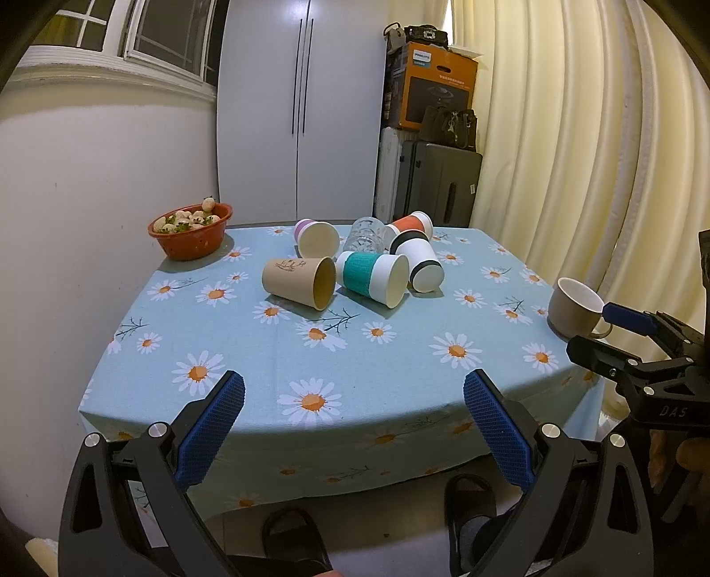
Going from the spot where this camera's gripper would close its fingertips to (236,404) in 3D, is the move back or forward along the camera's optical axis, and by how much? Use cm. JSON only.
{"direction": "back", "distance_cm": 3.1}

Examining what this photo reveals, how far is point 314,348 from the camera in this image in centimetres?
31.0

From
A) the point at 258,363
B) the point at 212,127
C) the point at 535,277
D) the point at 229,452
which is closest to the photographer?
the point at 229,452

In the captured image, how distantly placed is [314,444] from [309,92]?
169.1cm

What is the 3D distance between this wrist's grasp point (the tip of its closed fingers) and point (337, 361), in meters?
0.170

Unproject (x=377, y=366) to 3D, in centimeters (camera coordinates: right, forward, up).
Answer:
(2.3, 29.4, -7.6)

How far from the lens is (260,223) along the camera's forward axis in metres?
1.670

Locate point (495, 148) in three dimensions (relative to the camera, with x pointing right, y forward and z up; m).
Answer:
(0.686, 1.085, 0.734)

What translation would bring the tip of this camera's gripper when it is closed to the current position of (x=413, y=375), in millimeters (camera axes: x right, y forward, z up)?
(63, 155, -50)

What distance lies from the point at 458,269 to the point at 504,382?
277 mm

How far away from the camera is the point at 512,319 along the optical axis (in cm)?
38.0

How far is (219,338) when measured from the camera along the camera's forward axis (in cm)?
30.4

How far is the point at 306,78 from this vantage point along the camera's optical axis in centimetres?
119.8

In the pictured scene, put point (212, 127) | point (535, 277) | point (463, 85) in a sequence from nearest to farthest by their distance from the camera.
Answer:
1. point (535, 277)
2. point (463, 85)
3. point (212, 127)

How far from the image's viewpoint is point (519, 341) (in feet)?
1.110

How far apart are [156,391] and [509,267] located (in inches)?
25.77

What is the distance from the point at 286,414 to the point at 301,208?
1.617m

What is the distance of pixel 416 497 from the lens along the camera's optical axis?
0.493m

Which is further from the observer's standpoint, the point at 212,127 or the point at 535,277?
the point at 212,127

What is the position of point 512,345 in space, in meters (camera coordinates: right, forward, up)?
(0.215, 0.330, -0.067)

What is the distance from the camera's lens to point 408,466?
1.097 ft

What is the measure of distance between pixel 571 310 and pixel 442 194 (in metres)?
1.083

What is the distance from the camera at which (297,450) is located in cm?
24.0

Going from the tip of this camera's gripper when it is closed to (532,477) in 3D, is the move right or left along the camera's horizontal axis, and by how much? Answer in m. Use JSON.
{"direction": "right", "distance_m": 0.049}

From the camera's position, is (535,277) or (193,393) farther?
(535,277)

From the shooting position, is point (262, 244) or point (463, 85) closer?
point (262, 244)

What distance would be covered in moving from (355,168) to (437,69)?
2.675 ft
